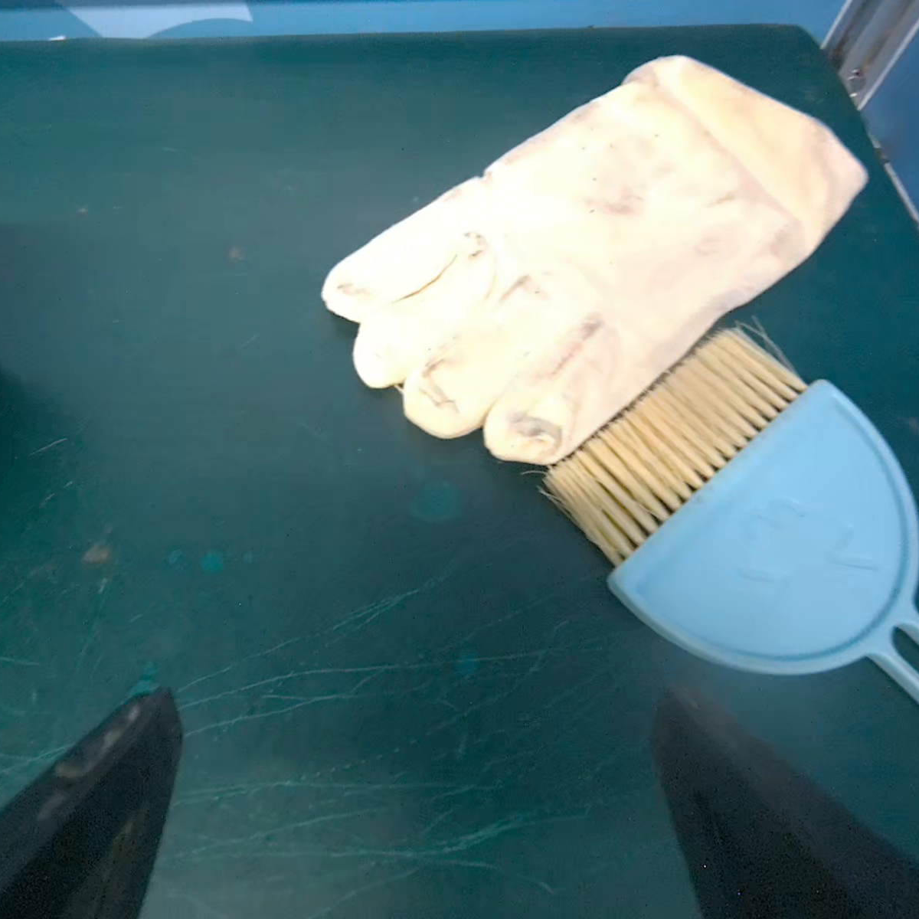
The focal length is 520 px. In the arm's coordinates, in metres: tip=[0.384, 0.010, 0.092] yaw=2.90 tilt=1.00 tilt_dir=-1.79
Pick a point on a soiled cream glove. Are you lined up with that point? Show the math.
Soiled cream glove: at (531, 298)
Going straight down, the gripper lands at: (427, 754)
Gap right in the image ~ 0.050 m
Gap up in the image ~ 0.171 m
Image right, in the arm's axes = (cos(yaw), sin(yaw)) = (cos(2.90), sin(2.90)) = (-0.971, 0.239)
Image up, in the arm's axes = (-sin(yaw), cos(yaw)) = (-0.239, -0.971)
Move = gap right * image right + gap up * image up = 0.050 * (-0.971, 0.239) + 0.171 * (-0.239, -0.971) = (-0.089, -0.154) m
Goal = tip + move = (0.384, 0.010) + (-0.089, -0.154) = (0.295, -0.144) m
Distance to move = sqrt((-0.089)**2 + (-0.154)**2) = 0.178 m
Lined up (within 0.02 m)? 0.178 >= 0.02, so no
